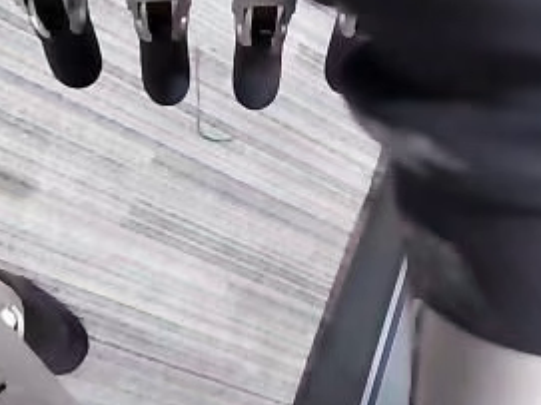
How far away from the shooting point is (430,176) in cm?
7.1

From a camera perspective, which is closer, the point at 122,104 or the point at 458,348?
the point at 458,348

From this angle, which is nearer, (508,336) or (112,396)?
(508,336)

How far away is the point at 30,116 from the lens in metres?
0.579

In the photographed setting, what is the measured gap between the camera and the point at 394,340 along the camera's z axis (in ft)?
1.905

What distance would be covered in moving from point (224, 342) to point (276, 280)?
0.092 m

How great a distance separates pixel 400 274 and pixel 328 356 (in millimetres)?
128

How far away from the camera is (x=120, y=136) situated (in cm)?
61.7

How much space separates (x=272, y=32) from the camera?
172 mm

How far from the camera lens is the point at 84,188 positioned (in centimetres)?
59.6

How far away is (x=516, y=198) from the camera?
2.61 inches

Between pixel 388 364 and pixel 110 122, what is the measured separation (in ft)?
1.192

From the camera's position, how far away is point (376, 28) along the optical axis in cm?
6.6

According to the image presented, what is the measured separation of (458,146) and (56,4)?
120 millimetres

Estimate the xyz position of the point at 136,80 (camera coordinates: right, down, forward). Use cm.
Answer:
(-14.0, -12.7, 63.2)

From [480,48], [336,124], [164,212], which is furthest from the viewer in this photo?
[336,124]

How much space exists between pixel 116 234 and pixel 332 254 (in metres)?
0.256

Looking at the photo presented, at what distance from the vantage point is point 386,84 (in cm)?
6.9

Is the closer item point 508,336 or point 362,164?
point 508,336

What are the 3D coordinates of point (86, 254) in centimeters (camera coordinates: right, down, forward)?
(-18.3, 5.2, 59.0)

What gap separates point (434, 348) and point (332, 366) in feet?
1.883

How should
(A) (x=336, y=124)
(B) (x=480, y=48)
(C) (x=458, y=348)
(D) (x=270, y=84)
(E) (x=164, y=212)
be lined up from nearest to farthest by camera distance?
(B) (x=480, y=48), (C) (x=458, y=348), (D) (x=270, y=84), (E) (x=164, y=212), (A) (x=336, y=124)

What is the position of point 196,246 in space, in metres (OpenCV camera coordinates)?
(-0.080, 0.047, 0.642)
